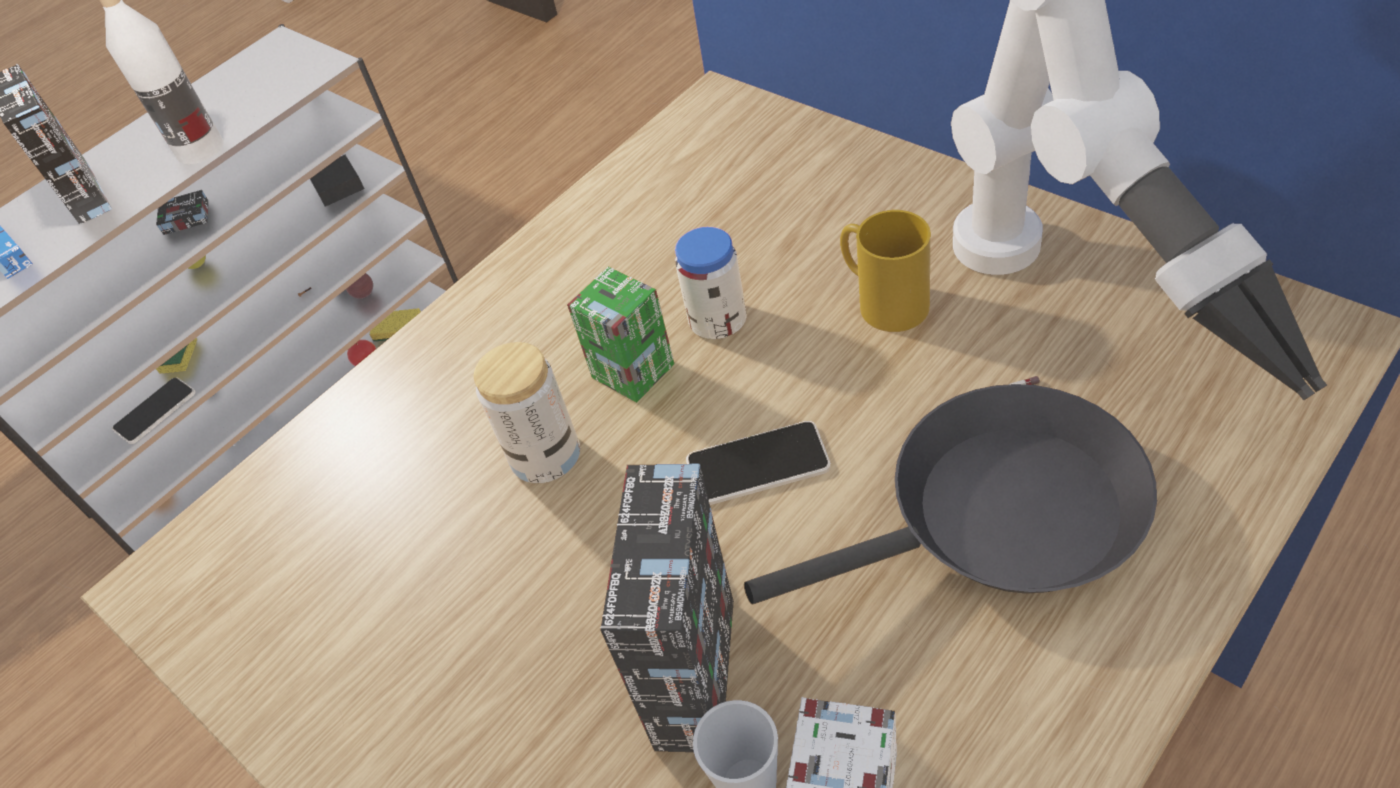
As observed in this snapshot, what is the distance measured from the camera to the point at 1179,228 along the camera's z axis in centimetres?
98.4

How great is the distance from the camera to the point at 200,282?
87.36 inches

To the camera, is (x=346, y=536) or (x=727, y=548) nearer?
(x=727, y=548)

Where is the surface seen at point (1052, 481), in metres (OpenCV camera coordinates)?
(0.348, 0.086, 1.109)

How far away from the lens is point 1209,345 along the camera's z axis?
1193 millimetres

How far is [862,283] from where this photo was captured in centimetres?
124.4

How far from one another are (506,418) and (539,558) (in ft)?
0.489

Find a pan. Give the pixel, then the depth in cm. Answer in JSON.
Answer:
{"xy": [1007, 495], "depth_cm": 110.6}

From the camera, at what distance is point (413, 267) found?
2565mm

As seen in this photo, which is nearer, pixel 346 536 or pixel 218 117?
pixel 346 536

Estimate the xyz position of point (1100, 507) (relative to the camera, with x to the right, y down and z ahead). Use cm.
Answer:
(38.6, 10.9, 108.2)

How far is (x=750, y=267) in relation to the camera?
4.501ft

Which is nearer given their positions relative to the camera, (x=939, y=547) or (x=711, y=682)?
(x=711, y=682)

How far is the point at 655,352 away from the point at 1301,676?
4.189ft

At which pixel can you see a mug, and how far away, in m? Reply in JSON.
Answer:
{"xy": [891, 280], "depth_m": 1.209}

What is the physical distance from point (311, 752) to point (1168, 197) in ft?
3.040

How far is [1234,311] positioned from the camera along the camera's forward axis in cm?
96.6

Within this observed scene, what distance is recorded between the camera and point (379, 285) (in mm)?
2542

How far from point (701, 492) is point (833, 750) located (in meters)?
0.227
